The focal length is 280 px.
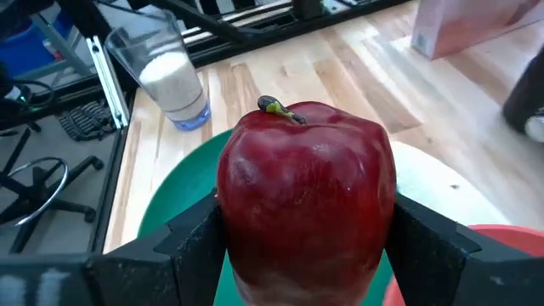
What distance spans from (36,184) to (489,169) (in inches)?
75.18

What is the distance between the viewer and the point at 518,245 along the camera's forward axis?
6.92 inches

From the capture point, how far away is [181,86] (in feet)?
1.22

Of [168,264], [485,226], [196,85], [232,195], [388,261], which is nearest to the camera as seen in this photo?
[168,264]

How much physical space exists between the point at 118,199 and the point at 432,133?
1.327 ft

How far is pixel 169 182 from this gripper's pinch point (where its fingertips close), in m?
0.24

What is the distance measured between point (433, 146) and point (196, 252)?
0.32 meters

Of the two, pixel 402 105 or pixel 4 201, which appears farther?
pixel 4 201

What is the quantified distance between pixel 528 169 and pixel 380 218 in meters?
0.30

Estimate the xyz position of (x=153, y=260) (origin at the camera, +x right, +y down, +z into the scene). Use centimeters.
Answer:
(-2.5, 2.2, 5.7)

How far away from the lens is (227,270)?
10.55 inches

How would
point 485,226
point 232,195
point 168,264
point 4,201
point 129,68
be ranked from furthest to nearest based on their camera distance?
point 4,201
point 129,68
point 485,226
point 232,195
point 168,264

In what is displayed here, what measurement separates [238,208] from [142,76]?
0.34 metres

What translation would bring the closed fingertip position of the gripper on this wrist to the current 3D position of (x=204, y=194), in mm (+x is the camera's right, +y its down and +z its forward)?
(-92, 28, 216)

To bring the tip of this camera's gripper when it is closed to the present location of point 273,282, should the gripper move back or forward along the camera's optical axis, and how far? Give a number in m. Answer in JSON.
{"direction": "back", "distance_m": 0.024}

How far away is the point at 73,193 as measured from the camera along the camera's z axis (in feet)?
5.30

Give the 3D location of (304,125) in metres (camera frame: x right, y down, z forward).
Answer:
(0.010, -0.010, 0.090)

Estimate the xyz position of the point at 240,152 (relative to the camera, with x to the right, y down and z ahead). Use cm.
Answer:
(-1.0, -0.1, 8.2)

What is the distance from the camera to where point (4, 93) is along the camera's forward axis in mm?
523

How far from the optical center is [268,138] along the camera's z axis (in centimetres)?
8.2

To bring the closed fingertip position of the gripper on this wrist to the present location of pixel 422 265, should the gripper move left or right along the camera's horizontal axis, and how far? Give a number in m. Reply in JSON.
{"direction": "right", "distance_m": 0.030}

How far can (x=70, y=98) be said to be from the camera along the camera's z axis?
552 mm

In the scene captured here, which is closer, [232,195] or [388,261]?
[232,195]

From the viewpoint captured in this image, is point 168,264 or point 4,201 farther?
point 4,201

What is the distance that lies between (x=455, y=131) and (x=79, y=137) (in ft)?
6.98

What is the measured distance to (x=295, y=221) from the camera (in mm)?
75

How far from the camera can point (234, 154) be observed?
0.08 metres
